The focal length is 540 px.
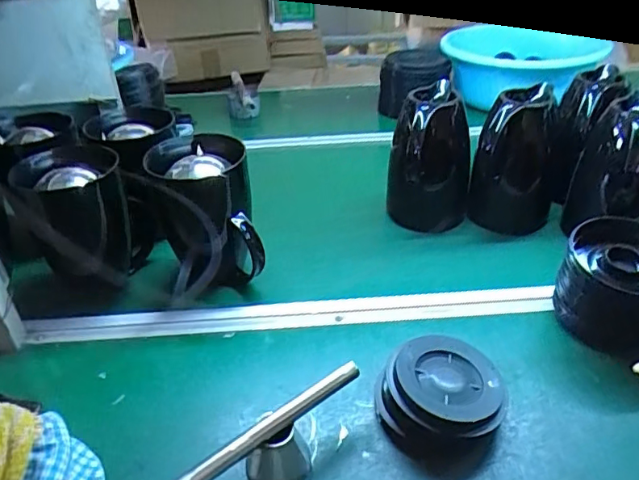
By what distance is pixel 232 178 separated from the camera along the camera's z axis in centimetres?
74.2

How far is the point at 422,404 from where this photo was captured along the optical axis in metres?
0.530

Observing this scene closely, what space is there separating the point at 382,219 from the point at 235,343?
1.332 feet

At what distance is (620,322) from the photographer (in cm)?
62.7

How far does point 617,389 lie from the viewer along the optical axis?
1.944 ft

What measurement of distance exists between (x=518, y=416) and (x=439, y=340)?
0.111 metres

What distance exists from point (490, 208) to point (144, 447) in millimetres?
623

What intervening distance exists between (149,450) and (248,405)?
11.0 cm

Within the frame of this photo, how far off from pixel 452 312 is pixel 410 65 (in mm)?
791

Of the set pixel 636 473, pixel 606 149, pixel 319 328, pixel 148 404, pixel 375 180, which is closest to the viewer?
pixel 636 473

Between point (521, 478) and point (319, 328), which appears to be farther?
point (319, 328)

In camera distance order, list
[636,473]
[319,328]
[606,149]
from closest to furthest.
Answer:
[636,473] → [319,328] → [606,149]

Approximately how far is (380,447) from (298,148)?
730mm

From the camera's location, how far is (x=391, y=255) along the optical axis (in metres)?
0.919

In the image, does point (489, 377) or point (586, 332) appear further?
point (586, 332)

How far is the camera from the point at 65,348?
0.682 metres

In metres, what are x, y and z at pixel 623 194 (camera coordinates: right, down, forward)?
(0.400, -0.060, 0.708)

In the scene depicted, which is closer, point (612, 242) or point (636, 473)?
point (636, 473)

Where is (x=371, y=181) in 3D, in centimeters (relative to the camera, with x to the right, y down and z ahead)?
(12.0, -13.5, 124.1)

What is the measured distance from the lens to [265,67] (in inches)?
86.16

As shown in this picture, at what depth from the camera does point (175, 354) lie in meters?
0.658

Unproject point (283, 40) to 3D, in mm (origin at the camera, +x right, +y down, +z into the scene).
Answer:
(-169, -941, 2534)

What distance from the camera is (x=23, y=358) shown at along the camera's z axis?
26.30 inches
